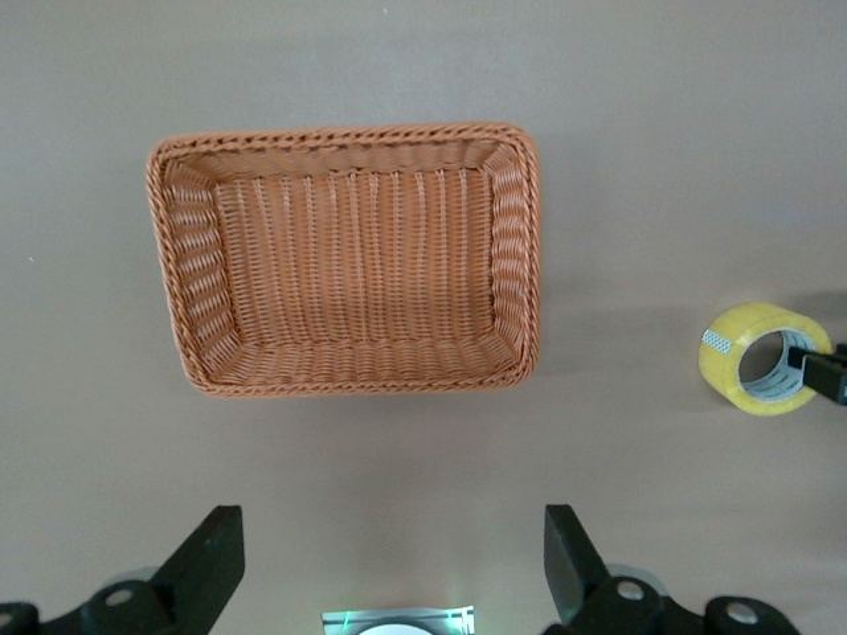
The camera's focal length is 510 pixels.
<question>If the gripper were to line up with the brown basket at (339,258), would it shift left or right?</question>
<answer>left</answer>
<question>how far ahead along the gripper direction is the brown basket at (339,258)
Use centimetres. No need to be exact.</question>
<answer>37 cm in the pointing direction.</answer>
